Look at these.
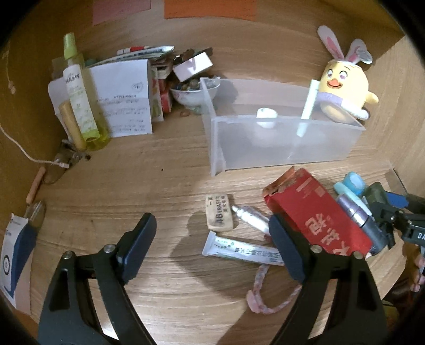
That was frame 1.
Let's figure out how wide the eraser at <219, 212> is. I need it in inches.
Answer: 1.0
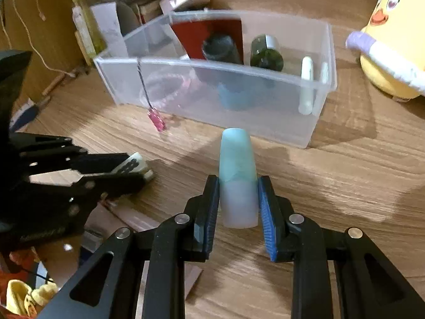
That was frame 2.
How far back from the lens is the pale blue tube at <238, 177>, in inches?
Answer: 4.5
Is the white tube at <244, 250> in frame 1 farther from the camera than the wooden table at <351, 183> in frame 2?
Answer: Nope
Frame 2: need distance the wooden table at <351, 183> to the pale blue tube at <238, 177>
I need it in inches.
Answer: 4.1
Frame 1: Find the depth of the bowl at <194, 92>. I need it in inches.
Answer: 10.7
